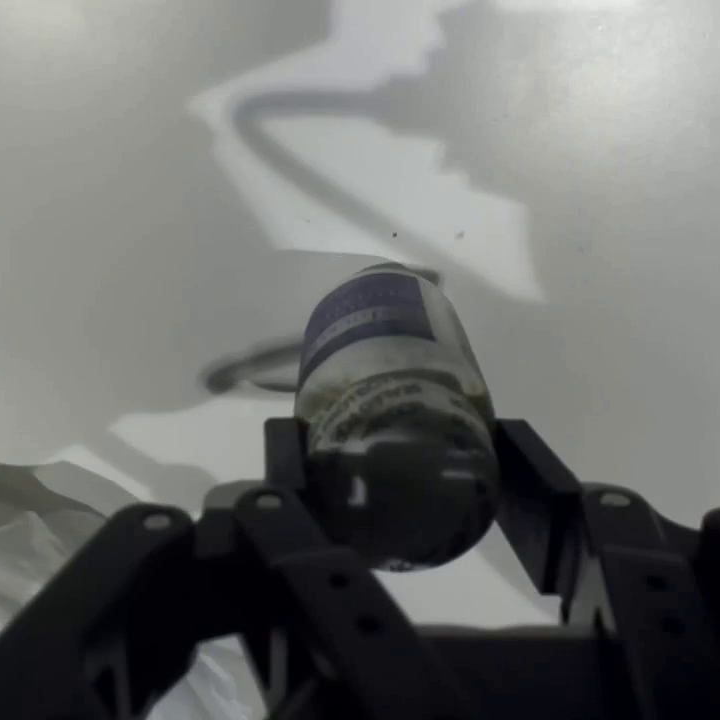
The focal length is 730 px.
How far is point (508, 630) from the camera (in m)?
0.098
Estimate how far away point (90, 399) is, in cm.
25.2
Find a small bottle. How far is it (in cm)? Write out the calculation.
Pixel: (393, 406)
Edge pixels: (307, 434), (489, 399)
Size in the image = sqrt((489 - 307)^2 + (434 - 399)^2) = 185 px
Real size ≈ 3.9 cm
Distance from the camera = focal length * real size / size in the image = 730 * 3.9 / 185 = 15.4 cm
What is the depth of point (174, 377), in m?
0.246
